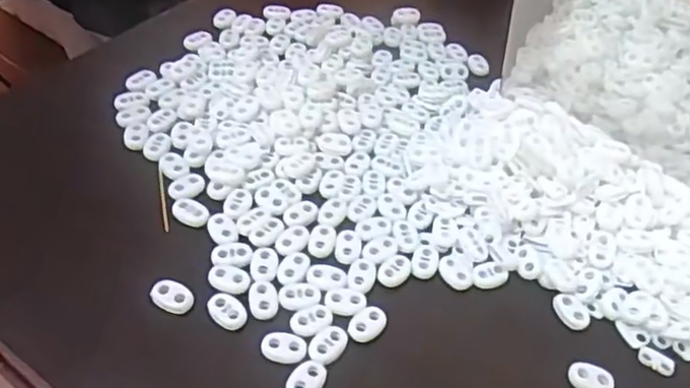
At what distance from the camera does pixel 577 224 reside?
388 mm

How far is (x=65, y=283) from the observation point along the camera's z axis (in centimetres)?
63.4

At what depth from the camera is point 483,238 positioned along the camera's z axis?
0.39 meters

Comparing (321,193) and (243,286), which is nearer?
(243,286)

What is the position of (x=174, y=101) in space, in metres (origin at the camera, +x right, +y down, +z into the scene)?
(-0.117, -0.064, 0.446)

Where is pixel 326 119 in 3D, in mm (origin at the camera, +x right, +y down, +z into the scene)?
(-13, -50, 435)

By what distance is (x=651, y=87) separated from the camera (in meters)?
0.46

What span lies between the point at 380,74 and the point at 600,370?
0.26 m

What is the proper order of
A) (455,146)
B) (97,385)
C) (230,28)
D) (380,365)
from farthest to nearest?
1. (97,385)
2. (230,28)
3. (455,146)
4. (380,365)

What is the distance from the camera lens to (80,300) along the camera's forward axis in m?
0.65

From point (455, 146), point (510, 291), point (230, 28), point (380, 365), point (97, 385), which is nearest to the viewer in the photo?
point (380, 365)

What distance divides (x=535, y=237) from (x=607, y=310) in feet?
0.18

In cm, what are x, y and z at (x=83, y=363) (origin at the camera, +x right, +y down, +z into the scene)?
(-26.4, 17.1, 65.9)

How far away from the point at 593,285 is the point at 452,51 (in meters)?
0.23

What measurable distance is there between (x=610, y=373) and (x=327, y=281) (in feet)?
0.51

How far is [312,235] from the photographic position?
37.8 centimetres

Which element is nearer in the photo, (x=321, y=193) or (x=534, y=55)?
(x=321, y=193)

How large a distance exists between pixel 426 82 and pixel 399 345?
0.739 ft

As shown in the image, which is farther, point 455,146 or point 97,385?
point 97,385

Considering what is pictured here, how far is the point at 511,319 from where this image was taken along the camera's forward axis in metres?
0.36

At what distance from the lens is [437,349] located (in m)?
0.34

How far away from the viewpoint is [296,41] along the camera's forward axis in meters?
0.51

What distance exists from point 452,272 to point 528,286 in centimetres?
4.5
